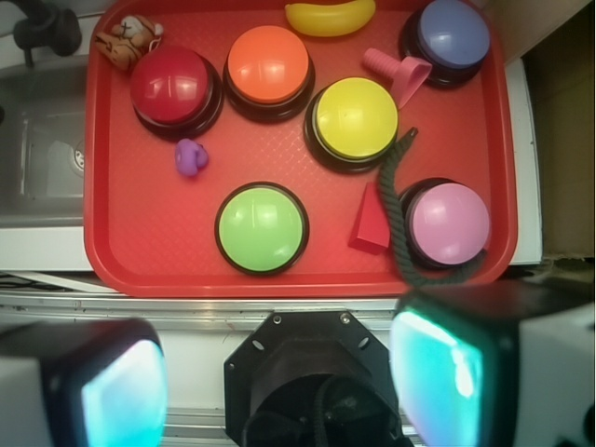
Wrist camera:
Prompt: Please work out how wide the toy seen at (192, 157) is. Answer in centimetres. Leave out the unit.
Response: 2.9

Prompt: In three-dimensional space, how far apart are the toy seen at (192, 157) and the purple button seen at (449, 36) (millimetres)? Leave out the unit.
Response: 265

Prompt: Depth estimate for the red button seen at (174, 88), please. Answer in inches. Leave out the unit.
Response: 10.0

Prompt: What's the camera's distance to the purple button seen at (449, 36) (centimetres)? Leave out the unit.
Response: 27.3

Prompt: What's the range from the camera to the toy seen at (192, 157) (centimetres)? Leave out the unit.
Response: 26.5

